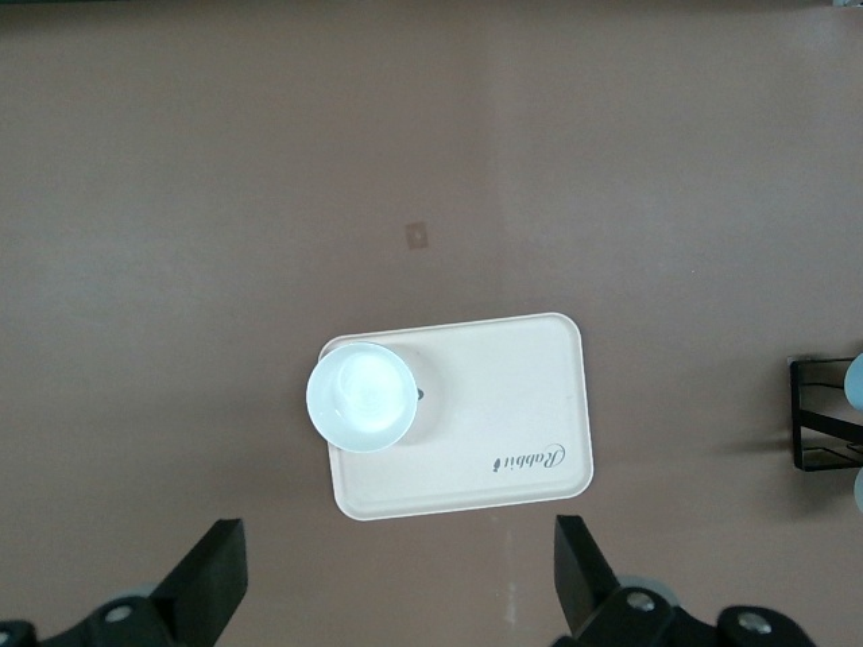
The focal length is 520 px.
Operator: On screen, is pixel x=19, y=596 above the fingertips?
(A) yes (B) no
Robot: B
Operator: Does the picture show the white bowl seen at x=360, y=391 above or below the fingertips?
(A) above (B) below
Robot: A
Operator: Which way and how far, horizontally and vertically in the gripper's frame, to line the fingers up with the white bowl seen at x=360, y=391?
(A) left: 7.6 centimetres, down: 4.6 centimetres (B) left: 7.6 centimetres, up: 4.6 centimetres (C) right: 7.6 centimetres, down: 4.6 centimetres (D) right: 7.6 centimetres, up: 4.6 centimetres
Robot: A
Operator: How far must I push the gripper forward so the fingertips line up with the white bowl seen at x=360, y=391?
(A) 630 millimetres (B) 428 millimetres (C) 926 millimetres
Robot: B
